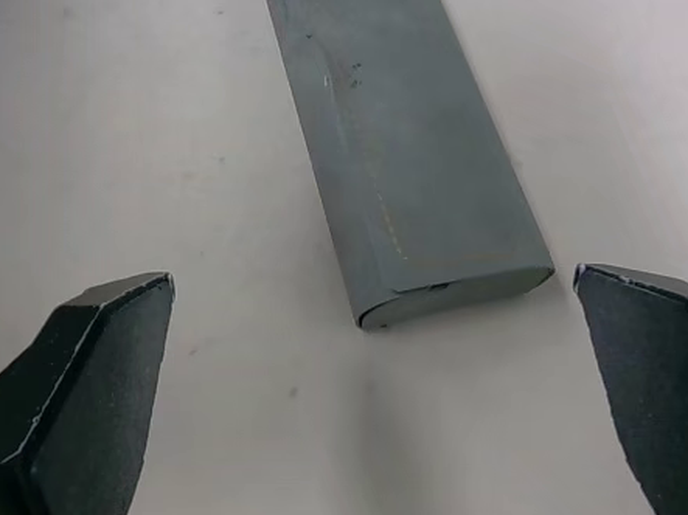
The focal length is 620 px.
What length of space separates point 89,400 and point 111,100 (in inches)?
6.00

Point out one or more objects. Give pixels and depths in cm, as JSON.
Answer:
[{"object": "case", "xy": [398, 166], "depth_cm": 17.2}]

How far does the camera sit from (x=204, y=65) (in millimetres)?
204

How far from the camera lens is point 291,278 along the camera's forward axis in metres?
0.177

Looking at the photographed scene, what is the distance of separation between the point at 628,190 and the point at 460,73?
0.220ft

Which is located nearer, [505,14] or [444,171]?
[444,171]

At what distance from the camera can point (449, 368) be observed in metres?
0.172

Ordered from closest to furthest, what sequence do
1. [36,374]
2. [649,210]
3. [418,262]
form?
[36,374] < [418,262] < [649,210]

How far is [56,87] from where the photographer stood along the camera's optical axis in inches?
7.72

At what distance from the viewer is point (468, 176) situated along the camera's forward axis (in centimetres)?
17.3

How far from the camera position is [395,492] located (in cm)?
15.7

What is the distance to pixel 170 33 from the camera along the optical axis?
209mm

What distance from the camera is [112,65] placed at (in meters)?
0.201

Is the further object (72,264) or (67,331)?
(72,264)

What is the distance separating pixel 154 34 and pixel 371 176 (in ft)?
0.330

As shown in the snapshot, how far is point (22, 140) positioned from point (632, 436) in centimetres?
18.5

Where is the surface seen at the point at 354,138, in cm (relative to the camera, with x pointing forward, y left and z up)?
(17.4, -0.3, 3.4)

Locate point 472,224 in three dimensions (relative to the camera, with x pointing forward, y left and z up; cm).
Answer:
(16.7, -3.4, 0.9)
